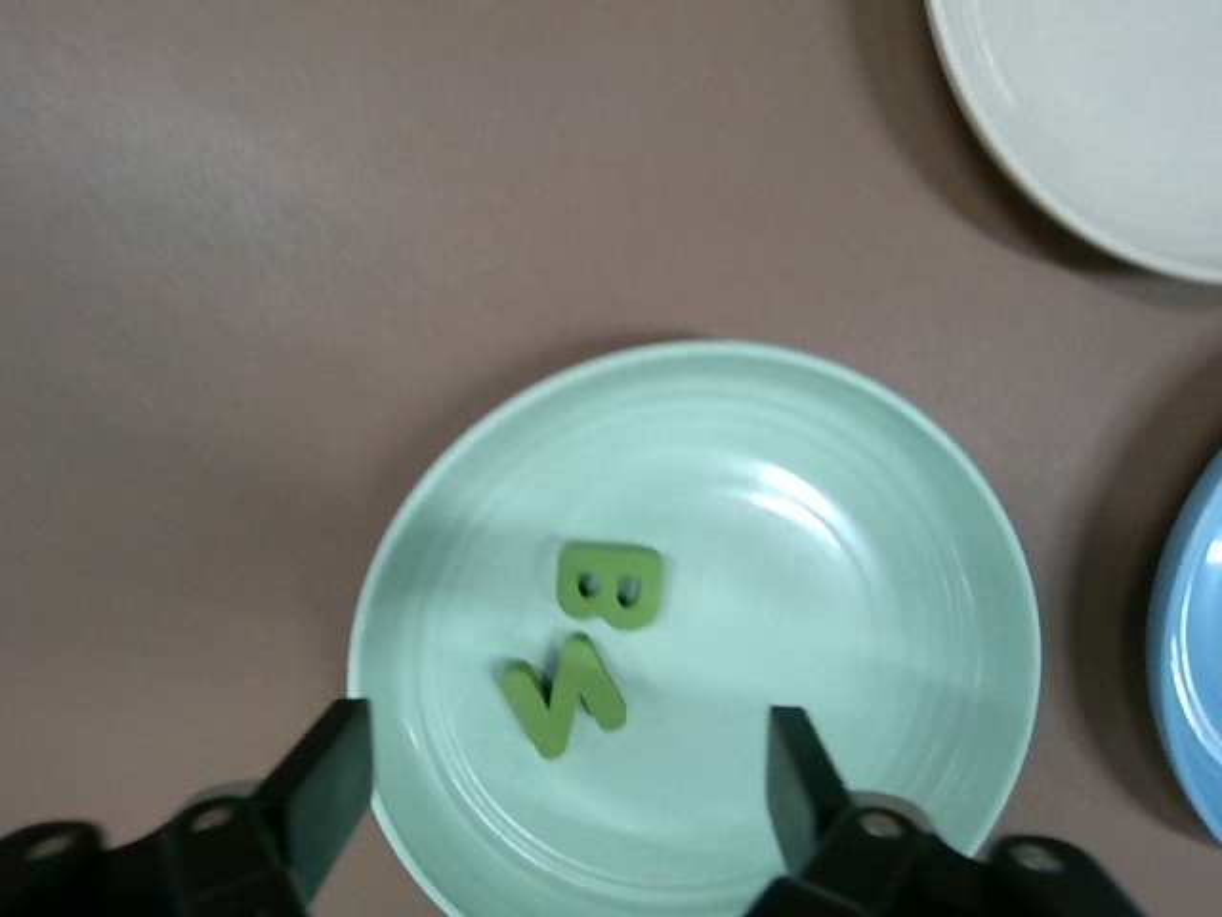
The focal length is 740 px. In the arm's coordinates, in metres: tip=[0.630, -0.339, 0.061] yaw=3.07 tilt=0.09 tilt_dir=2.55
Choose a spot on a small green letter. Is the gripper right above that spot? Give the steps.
Small green letter: at (604, 581)
Spot straight below the gripper: (568, 653)
Offset right in the picture: about 0.011 m
Offset up in the picture: about 0.023 m
Picture right, in the arm's axes = (cos(yaw), sin(yaw)) = (cos(3.07), sin(3.07)) = (-0.997, 0.072)
Picture up, in the arm's axes = (-sin(yaw), cos(yaw)) = (-0.072, -0.997)
Move = offset right * picture right + offset up * picture up = 0.011 * (-0.997, 0.072) + 0.023 * (-0.072, -0.997) = (-0.013, -0.022) m
New position = tip + move = (0.630, -0.339) + (-0.013, -0.022) = (0.617, -0.361) m
Length of the move = sqrt((-0.013)^2 + (-0.022)^2) = 0.026 m
Lined up (within 0.02 m)? 0.026 >= 0.02, so no
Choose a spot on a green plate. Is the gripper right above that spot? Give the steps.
Green plate: at (846, 574)
Spot straight below the gripper: (568, 653)
Offset right in the picture: about 0.086 m
Offset up in the picture: about 0.020 m
Picture right, in the arm's axes = (cos(yaw), sin(yaw)) = (cos(3.07), sin(3.07)) = (-0.997, 0.072)
Picture up, in the arm's axes = (-sin(yaw), cos(yaw)) = (-0.072, -0.997)
Move = offset right * picture right + offset up * picture up = 0.086 * (-0.997, 0.072) + 0.020 * (-0.072, -0.997) = (-0.087, -0.014) m
New position = tip + move = (0.630, -0.339) + (-0.087, -0.014) = (0.543, -0.353) m
Length of the move = sqrt((-0.087)^2 + (-0.014)^2) = 0.088 m
Lined up (within 0.02 m)? 0.088 >= 0.02, so no
